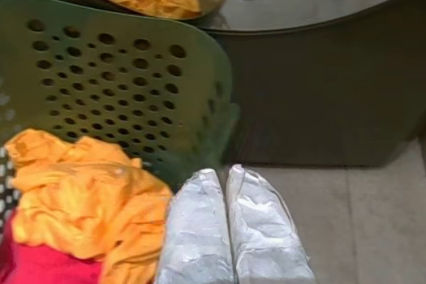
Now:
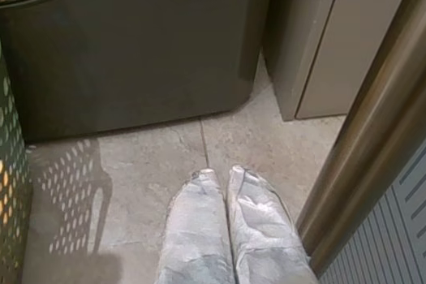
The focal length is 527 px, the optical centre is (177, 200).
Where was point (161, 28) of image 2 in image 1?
[365, 83]
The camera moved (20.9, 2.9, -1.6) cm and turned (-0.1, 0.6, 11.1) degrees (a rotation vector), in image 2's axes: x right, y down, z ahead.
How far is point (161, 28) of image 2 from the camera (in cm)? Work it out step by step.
Match in image 1: (365, 83)
Lens distortion: small
Without the rotation = (365, 83) rotated by (0.1, -0.6, -11.1) degrees = (333, 49)
Parallax in x = 333 - 161 = 172 px
Pixels from centre = 333 - 177 = 156 px
Depth = (focal length · move right - pixels from centre · move ahead) / parallax = (527 · 20.9 - 156 · (-1.6)) / 172 = (11014.3 - (-249.6)) / 172 = 11263.9 / 172 = 65.5 cm
